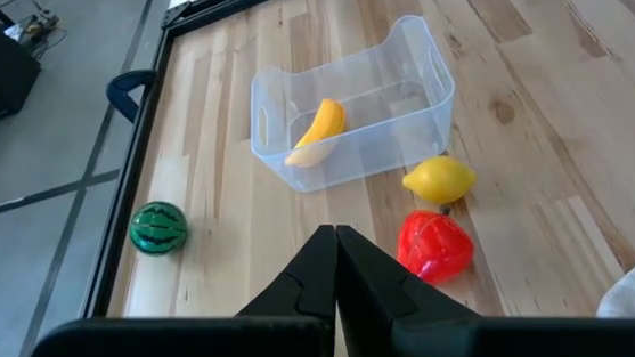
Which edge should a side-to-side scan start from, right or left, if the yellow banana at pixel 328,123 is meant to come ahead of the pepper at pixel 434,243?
left
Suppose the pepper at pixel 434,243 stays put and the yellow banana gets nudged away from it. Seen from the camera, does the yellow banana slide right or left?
left
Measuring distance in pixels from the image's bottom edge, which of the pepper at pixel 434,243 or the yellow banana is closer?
the pepper
